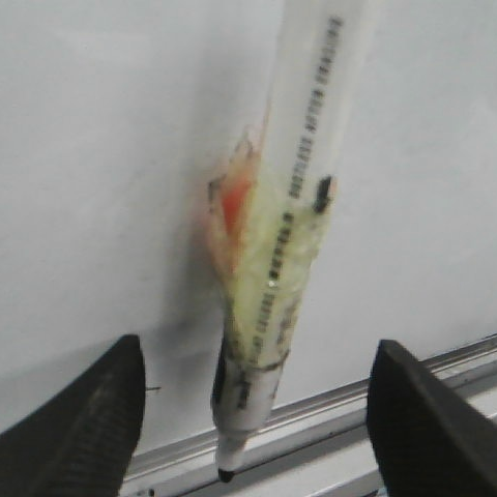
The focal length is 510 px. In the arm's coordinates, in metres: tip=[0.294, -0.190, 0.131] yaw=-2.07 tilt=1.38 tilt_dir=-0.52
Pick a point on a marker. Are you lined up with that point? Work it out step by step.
Marker: pixel (271, 201)
Where the gripper would land if it went straight down: (242, 448)
Error right in the picture: about -0.007 m (measured in the arm's xy plane; from this camera angle, the point appears right of the landing spot)
Error up in the picture: about -0.013 m (measured in the arm's xy plane; from this camera angle, the point appears above the landing spot)
Picture right, in the arm's axes = (cos(yaw), sin(yaw)) = (cos(-2.07), sin(-2.07)) = (-0.479, -0.878)
Picture up, in the arm's axes = (-sin(yaw), cos(yaw)) = (0.878, -0.479)
Move = error right * picture right + error up * picture up = -0.007 * (-0.479, -0.878) + (-0.013) * (0.878, -0.479) = (-0.008, 0.012) m
Goal = tip + move = (0.294, -0.190) + (-0.008, 0.012) = (0.286, -0.178) m
Length of the move = sqrt((-0.008)^2 + 0.012^2) = 0.014 m
Lined up (within 0.02 m)? 0.014 < 0.02, so yes
